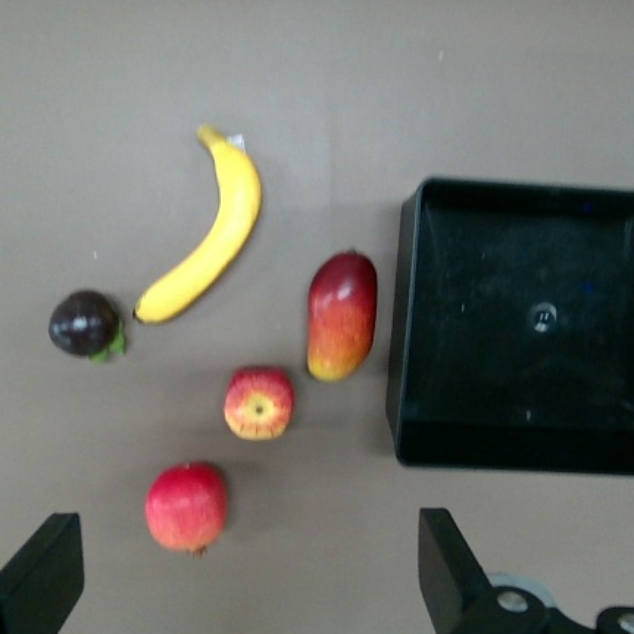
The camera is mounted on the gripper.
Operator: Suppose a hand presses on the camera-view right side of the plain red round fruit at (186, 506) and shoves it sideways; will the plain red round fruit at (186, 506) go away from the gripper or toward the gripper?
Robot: Away from the gripper
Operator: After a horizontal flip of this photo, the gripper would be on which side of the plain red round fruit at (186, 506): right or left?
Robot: Left
